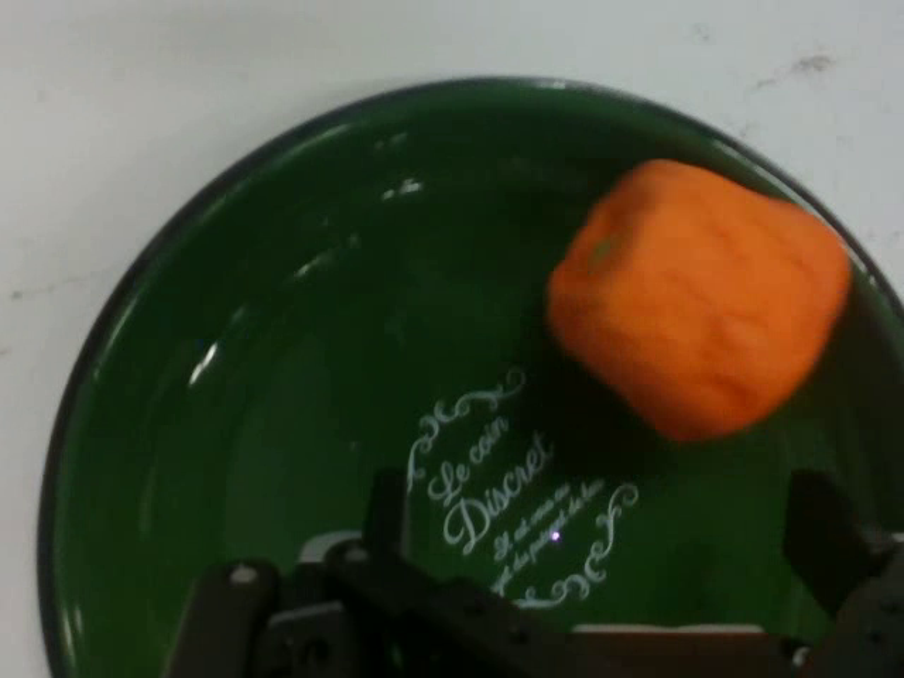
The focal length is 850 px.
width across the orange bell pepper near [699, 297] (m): 0.059
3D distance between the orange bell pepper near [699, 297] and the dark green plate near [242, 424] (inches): 4.9
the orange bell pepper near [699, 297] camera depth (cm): 17.8
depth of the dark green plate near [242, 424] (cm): 23.3
